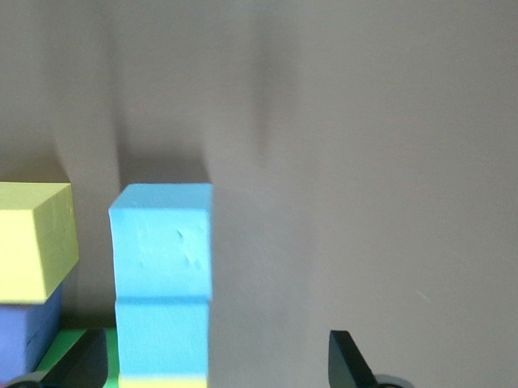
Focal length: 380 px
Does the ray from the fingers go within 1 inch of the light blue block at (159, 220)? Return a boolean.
False

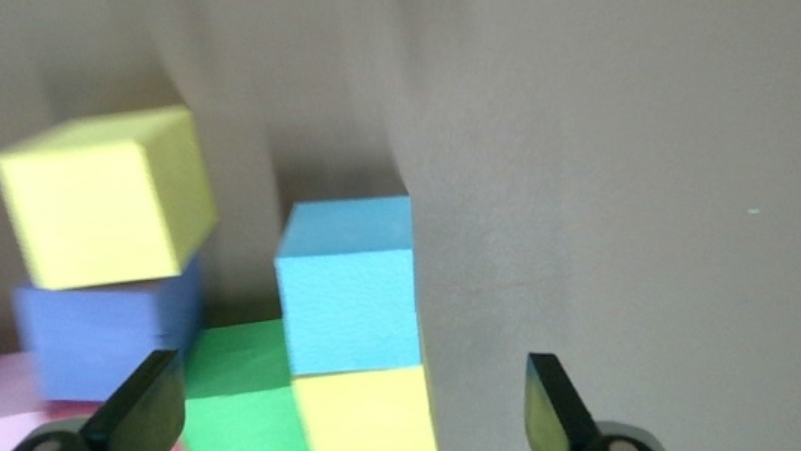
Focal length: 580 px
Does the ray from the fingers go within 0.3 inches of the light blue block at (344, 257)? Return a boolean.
False

